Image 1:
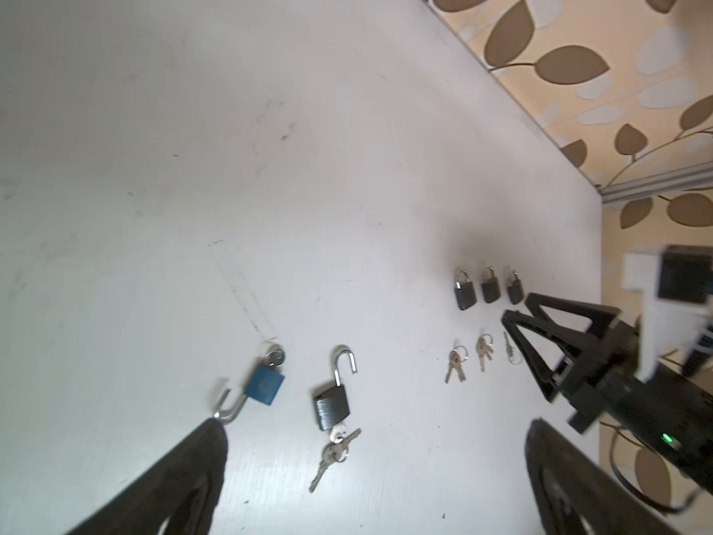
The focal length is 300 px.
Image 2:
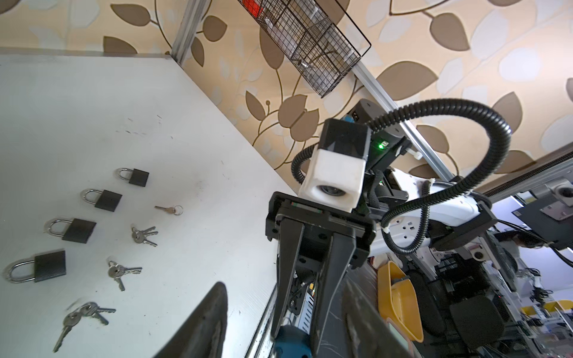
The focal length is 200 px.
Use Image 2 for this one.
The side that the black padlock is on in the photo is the left.
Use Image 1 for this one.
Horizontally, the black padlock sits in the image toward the right.
